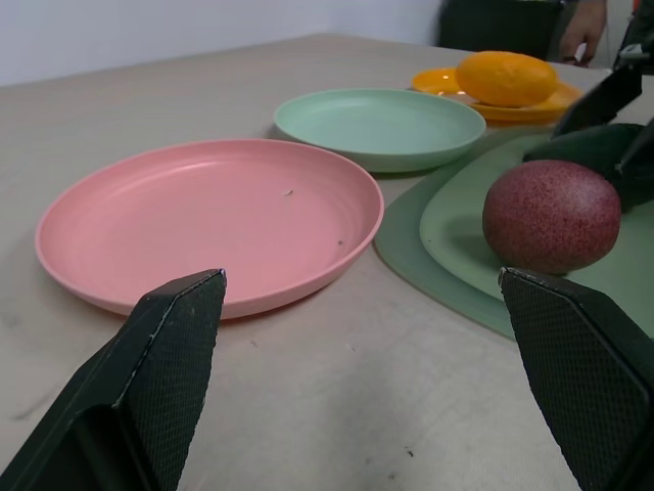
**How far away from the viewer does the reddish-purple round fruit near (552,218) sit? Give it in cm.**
18.4 cm

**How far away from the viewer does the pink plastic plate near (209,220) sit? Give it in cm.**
25.6 cm

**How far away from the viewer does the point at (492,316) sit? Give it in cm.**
18.7 cm

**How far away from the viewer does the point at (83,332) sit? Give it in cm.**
18.0 cm

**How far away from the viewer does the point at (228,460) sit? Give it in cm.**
13.3 cm

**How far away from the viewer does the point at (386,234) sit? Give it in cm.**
24.3 cm

